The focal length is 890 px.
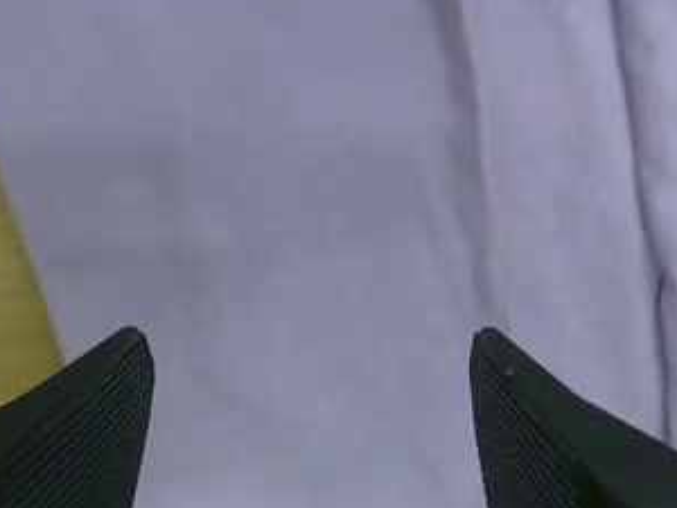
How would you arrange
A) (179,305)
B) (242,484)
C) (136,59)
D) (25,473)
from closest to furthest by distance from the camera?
(25,473) < (136,59) < (179,305) < (242,484)

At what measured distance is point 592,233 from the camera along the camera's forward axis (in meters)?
0.244

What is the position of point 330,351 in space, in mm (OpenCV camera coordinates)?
(-2, 26, 234)

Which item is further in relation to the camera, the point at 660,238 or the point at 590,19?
the point at 660,238

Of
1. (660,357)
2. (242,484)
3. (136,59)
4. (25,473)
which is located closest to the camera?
(25,473)

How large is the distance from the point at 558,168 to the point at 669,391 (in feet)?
0.295

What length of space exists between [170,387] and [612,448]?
150mm

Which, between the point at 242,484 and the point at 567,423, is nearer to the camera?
the point at 567,423

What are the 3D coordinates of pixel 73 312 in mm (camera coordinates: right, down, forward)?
(-64, 14, 212)

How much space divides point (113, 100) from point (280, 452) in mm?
104

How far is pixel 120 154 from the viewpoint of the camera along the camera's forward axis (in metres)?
0.203

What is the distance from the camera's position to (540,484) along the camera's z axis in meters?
0.102

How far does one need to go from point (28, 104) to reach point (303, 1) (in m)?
0.066

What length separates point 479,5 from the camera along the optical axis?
21.3cm

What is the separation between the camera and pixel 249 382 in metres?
0.231

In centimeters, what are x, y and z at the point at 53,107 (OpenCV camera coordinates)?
(-6.3, -3.2, 19.5)

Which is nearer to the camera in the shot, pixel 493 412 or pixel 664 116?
pixel 493 412

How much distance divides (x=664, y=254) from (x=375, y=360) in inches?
3.52

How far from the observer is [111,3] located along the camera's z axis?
0.627 feet

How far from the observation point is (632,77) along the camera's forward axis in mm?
231

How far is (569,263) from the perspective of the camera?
0.804ft

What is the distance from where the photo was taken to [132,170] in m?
0.205
